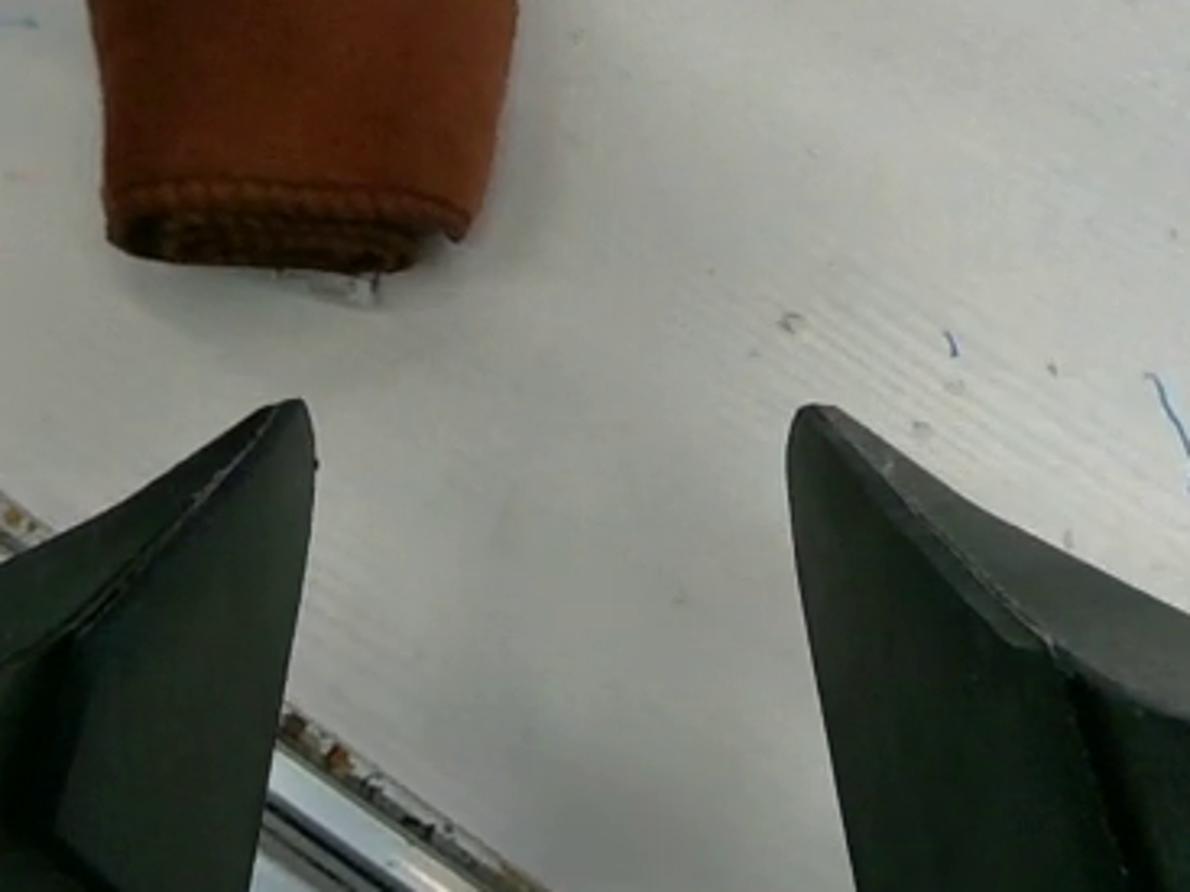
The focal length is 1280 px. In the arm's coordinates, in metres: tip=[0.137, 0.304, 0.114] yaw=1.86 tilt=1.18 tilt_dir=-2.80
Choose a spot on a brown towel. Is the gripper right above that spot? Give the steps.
Brown towel: pixel (299, 24)
Going straight down, the gripper lands at: (615, 532)
Offset right in the image ≈ -0.048 m
Offset up in the image ≈ 0.079 m
Image right, in the arm's axes = (cos(yaw), sin(yaw)) = (cos(1.86), sin(1.86)) = (-0.285, 0.958)
Image up, in the arm's axes = (-sin(yaw), cos(yaw)) = (-0.958, -0.285)
Move = offset right × image right + offset up × image up = -0.048 × (-0.285, 0.958) + 0.079 × (-0.958, -0.285) = (-0.062, -0.068) m
Target = tip + move = (0.137, 0.304) + (-0.062, -0.068) = (0.075, 0.236) m
Length of the move = √((-0.062)² + (-0.068)²) = 0.092 m
Lined up (within 0.02 m)? 0.092 ≥ 0.02, so no
